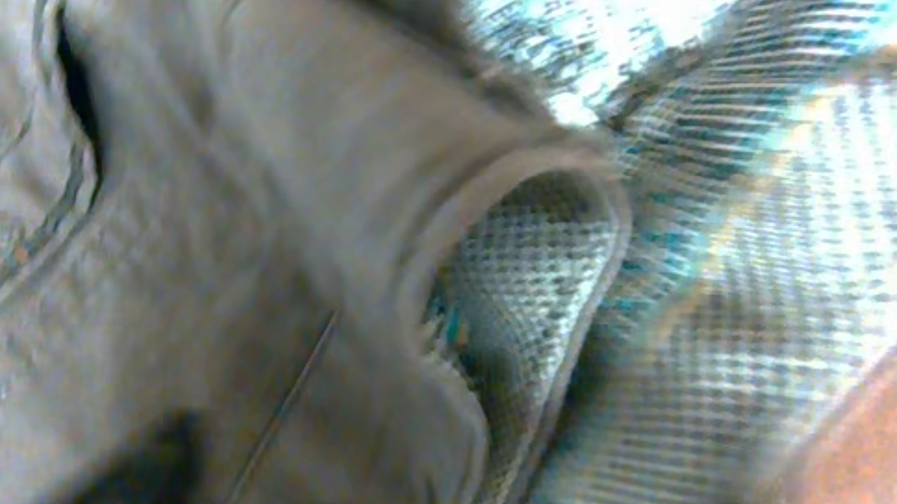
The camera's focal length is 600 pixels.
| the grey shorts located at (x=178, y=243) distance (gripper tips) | 6.0 cm |
